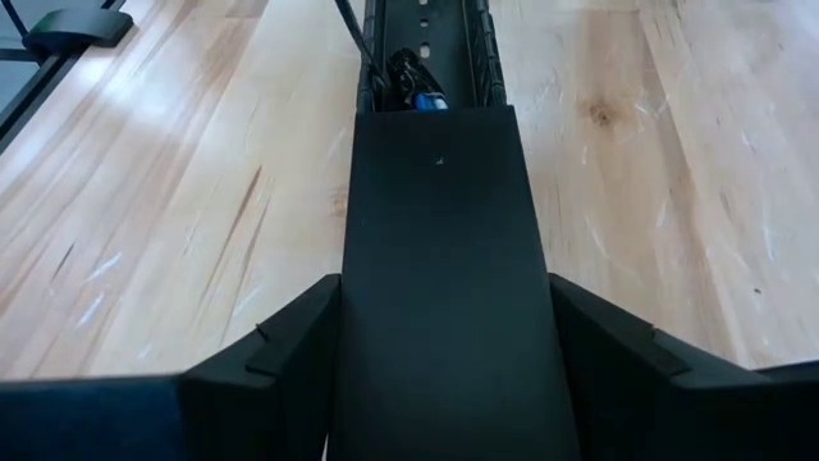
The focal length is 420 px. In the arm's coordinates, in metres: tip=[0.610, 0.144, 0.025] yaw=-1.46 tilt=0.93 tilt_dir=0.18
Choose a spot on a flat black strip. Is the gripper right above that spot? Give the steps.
Flat black strip: at (440, 256)
Going straight down, the gripper lands at: (446, 301)
Offset right in the image: about -0.001 m
Offset up in the image: about 0.007 m
Image right, in the arm's axes = (cos(yaw), sin(yaw)) = (cos(-1.46), sin(-1.46)) = (0.111, -0.994)
Image up, in the arm's axes = (-sin(yaw), cos(yaw)) = (0.994, 0.111)
Move = offset right * image right + offset up * image up = -0.001 * (0.111, -0.994) + 0.007 * (0.994, 0.111) = (0.007, 0.002) m
Target = tip + move = (0.610, 0.144) + (0.007, 0.002) = (0.617, 0.146) m
Length of the move = sqrt(0.007^2 + 0.002^2) = 0.007 m
Lined up (within 0.02 m)? 0.007 < 0.02, so yes
